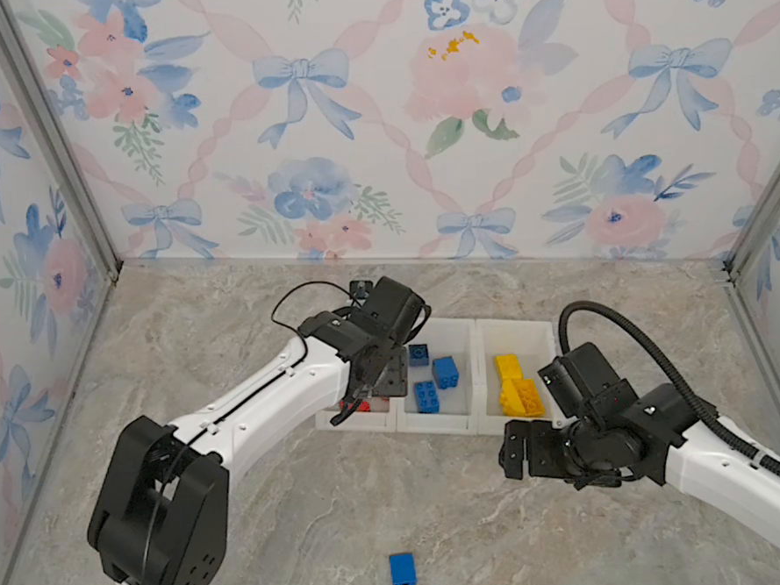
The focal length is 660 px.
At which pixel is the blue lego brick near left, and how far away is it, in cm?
(428, 402), 101.8 cm
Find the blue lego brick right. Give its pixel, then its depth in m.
(446, 368), 1.052 m
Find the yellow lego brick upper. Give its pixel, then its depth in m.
(511, 368), 1.060 m
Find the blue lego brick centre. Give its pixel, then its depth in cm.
(404, 570), 87.0 cm
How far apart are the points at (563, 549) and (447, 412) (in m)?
0.260
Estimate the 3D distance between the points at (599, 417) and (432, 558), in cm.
36.6
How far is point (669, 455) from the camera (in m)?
0.559
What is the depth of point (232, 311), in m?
1.163
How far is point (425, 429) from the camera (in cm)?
99.4
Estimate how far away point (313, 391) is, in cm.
58.7
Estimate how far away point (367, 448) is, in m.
0.990
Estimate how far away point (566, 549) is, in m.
0.894
